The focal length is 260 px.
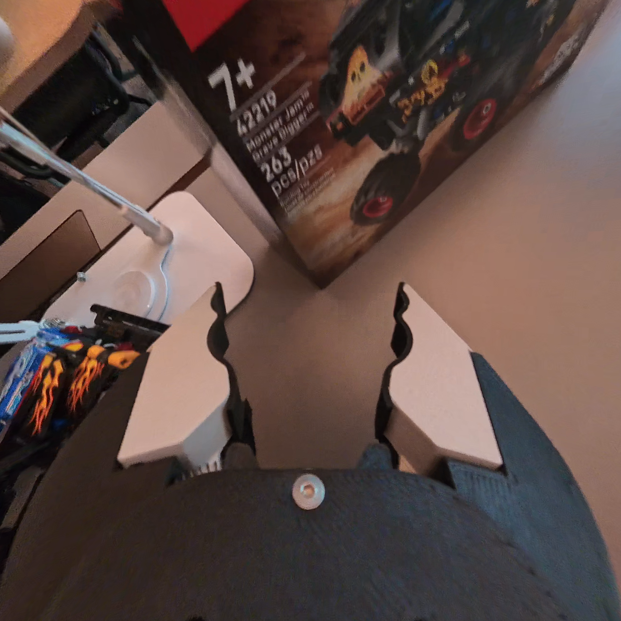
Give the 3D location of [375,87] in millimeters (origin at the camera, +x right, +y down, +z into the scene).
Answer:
(26, -88, 103)

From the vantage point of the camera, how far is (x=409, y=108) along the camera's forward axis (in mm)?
122

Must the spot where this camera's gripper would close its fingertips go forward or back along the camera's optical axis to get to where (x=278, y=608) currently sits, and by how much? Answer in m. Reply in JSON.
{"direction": "back", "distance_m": 0.115}

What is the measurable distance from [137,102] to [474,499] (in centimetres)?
231.6

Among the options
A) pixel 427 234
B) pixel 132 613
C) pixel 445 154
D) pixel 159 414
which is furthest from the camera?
pixel 427 234

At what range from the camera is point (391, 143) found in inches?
5.18

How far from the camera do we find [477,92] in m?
0.146

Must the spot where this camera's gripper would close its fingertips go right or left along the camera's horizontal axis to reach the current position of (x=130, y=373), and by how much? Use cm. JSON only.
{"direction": "left", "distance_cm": 5.5}

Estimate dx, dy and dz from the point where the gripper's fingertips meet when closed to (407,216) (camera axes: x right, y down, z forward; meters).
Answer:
(0.076, -0.058, 0.052)

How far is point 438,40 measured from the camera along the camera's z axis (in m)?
0.105

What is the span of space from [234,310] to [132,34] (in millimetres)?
175

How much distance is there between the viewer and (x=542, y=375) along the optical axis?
15.1 centimetres

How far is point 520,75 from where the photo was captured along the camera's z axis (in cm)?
16.1

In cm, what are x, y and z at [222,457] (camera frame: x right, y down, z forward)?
(-2.6, 4.4, 7.8)

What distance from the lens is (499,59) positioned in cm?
13.7

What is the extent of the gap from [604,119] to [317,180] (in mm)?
224

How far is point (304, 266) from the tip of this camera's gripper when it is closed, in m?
0.021

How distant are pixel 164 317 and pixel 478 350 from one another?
250 mm

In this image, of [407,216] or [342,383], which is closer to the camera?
[342,383]

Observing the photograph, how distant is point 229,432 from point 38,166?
1442 mm

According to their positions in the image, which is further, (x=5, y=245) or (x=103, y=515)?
(x=5, y=245)

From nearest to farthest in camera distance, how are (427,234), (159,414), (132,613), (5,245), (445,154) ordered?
(132,613) < (159,414) < (445,154) < (427,234) < (5,245)

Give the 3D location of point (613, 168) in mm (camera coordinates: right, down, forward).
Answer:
(199, -93, 171)

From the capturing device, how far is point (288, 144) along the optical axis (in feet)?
0.319

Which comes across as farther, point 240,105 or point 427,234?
point 427,234

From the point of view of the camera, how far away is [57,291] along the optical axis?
11.83 inches

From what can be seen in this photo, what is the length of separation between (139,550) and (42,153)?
0.625ft
